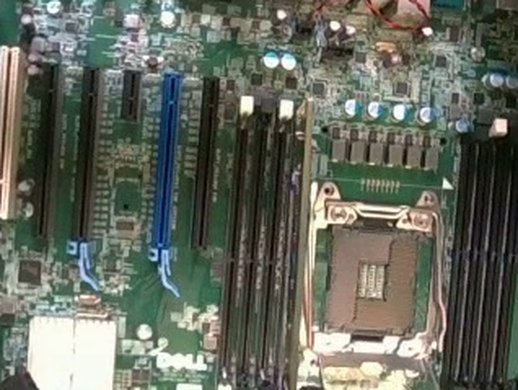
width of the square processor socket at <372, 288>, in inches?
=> 1.9 in
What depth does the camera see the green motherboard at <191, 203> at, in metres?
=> 0.341 m
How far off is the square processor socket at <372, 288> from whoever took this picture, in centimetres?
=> 35.0 cm
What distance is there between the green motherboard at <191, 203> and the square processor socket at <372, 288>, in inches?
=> 4.3 in
